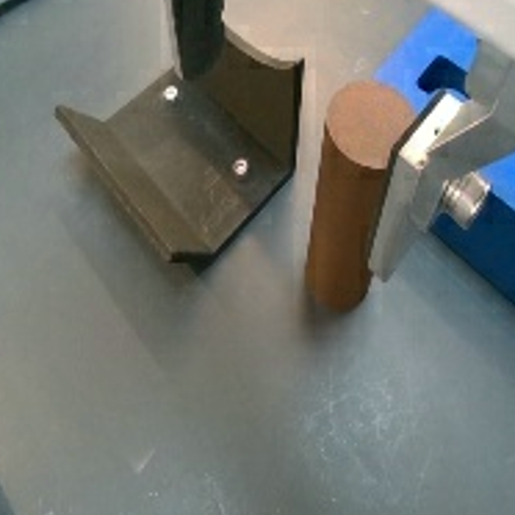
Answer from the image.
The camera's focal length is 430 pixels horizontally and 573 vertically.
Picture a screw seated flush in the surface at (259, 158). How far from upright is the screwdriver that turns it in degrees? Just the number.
0
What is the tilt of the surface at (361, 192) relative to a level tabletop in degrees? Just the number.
89
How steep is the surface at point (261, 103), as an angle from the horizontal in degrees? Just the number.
89
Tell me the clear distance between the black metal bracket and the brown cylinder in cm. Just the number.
4.3
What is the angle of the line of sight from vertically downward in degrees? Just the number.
30
